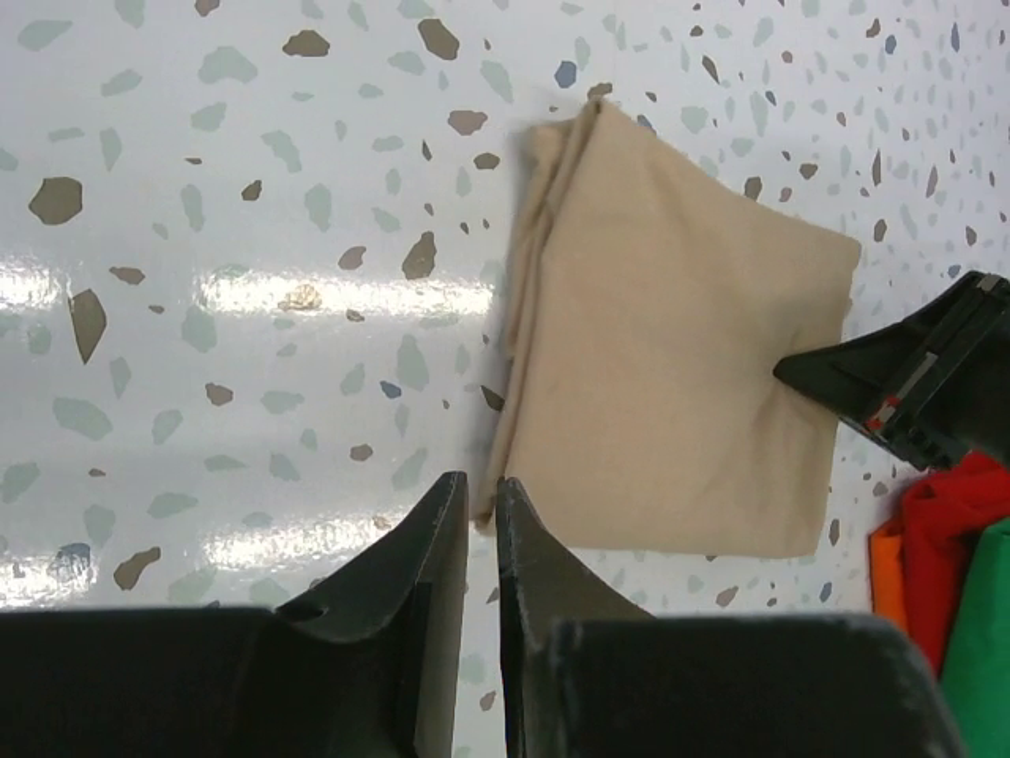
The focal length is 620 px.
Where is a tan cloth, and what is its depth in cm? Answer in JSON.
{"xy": [650, 433], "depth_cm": 35.3}
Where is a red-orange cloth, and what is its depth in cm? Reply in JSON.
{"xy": [949, 509], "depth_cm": 45.1}
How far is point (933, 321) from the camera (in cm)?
32.8
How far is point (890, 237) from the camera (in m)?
0.465
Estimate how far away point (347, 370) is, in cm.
27.7
